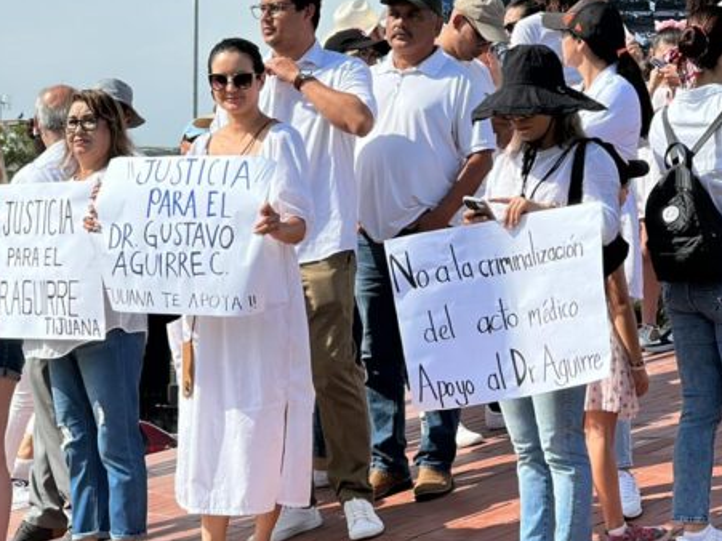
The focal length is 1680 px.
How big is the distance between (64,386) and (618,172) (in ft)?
8.65

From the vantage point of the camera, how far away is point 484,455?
886 centimetres

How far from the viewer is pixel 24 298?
7089 millimetres

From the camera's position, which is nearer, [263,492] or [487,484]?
[263,492]

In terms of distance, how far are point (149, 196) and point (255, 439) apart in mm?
1064

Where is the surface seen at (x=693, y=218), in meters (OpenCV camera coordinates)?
(1.15, -0.18, 5.82)

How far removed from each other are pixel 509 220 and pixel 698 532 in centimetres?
133

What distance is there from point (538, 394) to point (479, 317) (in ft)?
1.33

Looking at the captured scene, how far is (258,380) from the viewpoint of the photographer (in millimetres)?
6584

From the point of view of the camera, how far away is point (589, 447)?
6593mm

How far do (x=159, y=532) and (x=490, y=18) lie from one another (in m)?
3.03

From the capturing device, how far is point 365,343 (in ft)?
25.5

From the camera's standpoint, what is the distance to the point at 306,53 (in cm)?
733

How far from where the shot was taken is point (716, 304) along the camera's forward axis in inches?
233

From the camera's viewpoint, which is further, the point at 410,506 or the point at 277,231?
the point at 410,506

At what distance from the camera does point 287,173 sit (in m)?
6.51

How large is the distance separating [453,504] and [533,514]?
1702mm

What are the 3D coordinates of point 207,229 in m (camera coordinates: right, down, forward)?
(-0.60, -0.16, 6.56)

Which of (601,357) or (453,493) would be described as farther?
(453,493)

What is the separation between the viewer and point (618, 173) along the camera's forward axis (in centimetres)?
610

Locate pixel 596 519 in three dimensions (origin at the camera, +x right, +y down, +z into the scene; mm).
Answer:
(1005, 1064, 7182)
